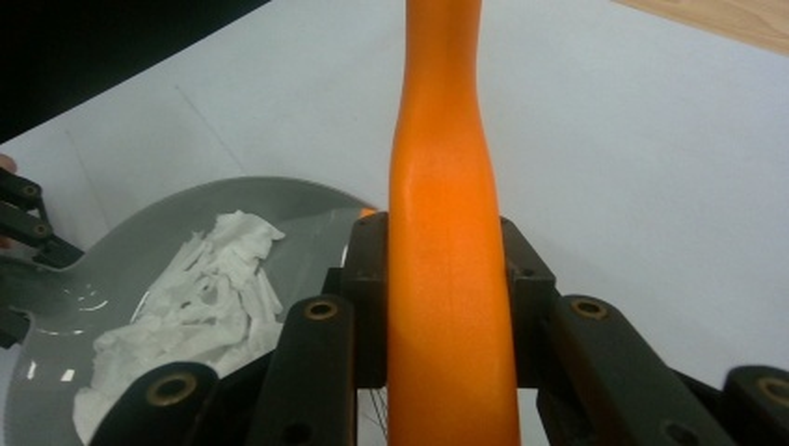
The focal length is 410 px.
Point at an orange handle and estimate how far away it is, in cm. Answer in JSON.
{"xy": [453, 398], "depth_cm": 6.9}
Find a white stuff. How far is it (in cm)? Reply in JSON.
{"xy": [203, 320], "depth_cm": 21.7}
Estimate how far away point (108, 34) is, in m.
0.37
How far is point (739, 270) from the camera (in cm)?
18.7
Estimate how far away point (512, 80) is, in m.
0.28
